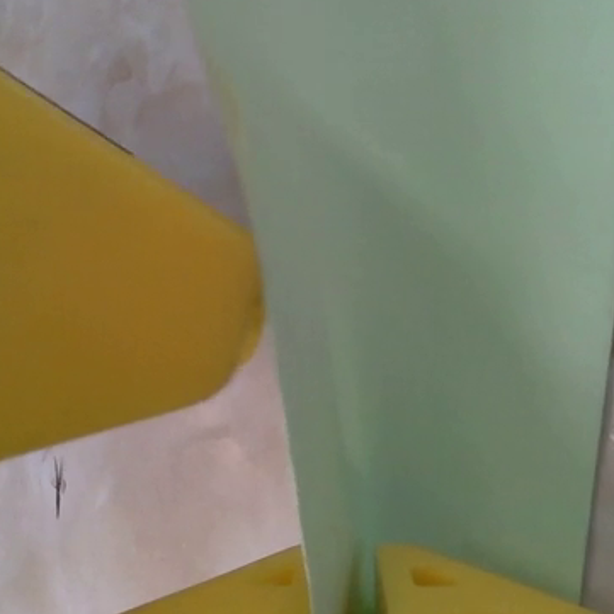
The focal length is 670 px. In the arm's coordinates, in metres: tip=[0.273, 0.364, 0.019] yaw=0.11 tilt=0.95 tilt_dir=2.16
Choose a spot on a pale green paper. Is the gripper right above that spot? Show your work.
Pale green paper: at (429, 118)
Where the gripper would land: (357, 574)
Gap right in the image ≈ 0.015 m
Gap up in the image ≈ 0.070 m
Image right, in the arm's axes = (cos(yaw), sin(yaw)) = (cos(0.11), sin(0.11)) = (0.994, 0.110)
Image up, in the arm's axes = (-sin(yaw), cos(yaw)) = (-0.110, 0.994)
Move = gap right × image right + gap up × image up = 0.015 × (0.994, 0.110) + 0.070 × (-0.110, 0.994) = (0.007, 0.071) m
Target = tip + move = (0.273, 0.364) + (0.007, 0.071) = (0.280, 0.435) m
Length of the move = √(0.007² + 0.071²) = 0.071 m
Lined up (within 0.02 m)? 0.071 ≥ 0.02, so no
